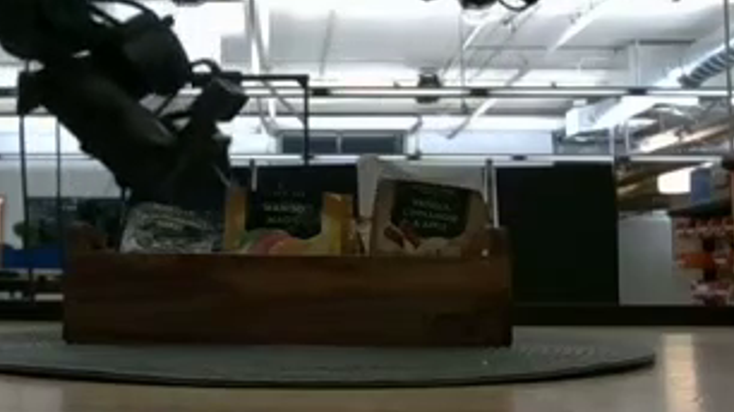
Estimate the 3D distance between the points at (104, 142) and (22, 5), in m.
0.118
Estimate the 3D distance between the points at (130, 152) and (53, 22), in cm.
11.4
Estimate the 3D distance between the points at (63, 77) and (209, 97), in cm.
12.9
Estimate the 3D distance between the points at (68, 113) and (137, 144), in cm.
6.6
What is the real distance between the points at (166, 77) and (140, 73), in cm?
3.4
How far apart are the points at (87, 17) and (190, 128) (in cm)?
11.9
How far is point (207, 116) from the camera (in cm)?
58.6
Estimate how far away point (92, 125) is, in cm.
61.9
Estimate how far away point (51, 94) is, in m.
0.629
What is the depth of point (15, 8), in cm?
59.0
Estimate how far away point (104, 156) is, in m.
0.624
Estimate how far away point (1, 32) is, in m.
0.622
